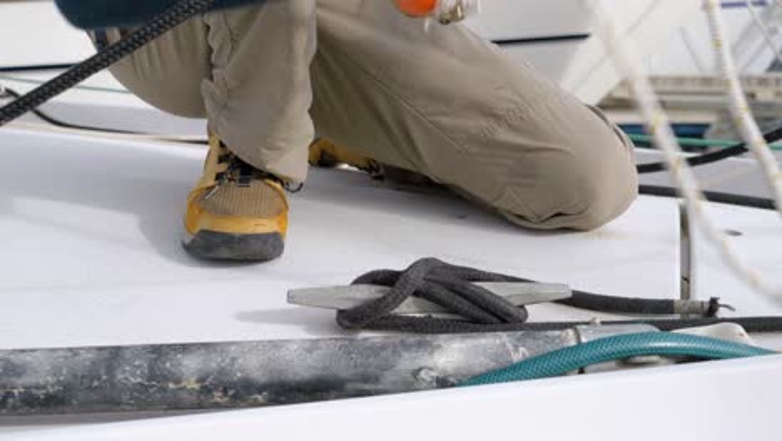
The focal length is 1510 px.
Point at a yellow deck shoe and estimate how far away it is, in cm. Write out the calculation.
Position in the image: (234, 211)
Endpoints: (211, 136), (251, 261)
Size in pixels = √((251 - 211)² + (261 - 136)²) = 131 px
Real size ≈ 14.1 cm
Distance from the camera = focal length × real size / size in pixels = 1510 × 14.1 / 131 = 162.5 cm
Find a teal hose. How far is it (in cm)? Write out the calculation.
Position in the image: (617, 353)
Endpoints: (463, 383), (774, 353)
Size in pixels = √((774 - 463)² + (383 - 353)²) = 312 px
Real size ≈ 25.9 cm
Distance from the camera = focal length × real size / size in pixels = 1510 × 25.9 / 312 = 125.3 cm
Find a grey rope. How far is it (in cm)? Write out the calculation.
Position in the image: (505, 313)
Endpoints: (338, 313), (779, 319)
Size in pixels = √((779 - 338)² + (319 - 313)²) = 441 px
Real size ≈ 41.8 cm
Distance from the camera = focal length × real size / size in pixels = 1510 × 41.8 / 441 = 143.1 cm
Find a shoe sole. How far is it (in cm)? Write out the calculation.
Position in the image: (234, 246)
Endpoints: (182, 244), (284, 248)
Size in pixels = √((284 - 182)² + (248 - 244)²) = 102 px
Real size ≈ 10.7 cm
Distance from the camera = focal length × real size / size in pixels = 1510 × 10.7 / 102 = 158.4 cm
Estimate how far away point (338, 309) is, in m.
1.419
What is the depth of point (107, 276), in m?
1.548
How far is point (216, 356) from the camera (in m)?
1.290
